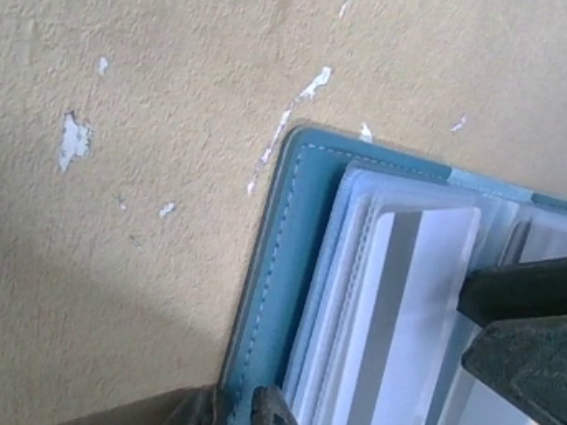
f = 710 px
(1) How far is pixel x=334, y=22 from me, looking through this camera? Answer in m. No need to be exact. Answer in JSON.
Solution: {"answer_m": 0.15}
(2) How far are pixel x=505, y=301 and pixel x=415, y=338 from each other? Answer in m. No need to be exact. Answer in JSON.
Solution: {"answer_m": 0.03}
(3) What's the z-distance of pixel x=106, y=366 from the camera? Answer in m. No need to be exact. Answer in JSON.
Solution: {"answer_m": 0.13}
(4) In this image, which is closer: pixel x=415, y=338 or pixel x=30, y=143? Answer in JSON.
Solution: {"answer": "pixel x=30, y=143"}
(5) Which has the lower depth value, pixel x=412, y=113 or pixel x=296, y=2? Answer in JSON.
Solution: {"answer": "pixel x=296, y=2"}
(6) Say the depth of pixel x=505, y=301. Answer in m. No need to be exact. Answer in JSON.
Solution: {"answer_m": 0.19}
